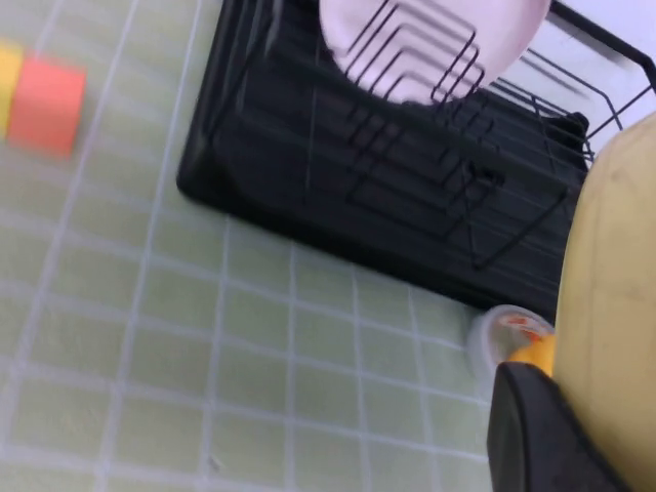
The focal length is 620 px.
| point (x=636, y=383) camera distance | 9 cm |
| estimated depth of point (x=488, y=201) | 55 cm |
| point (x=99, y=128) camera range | 42 cm |
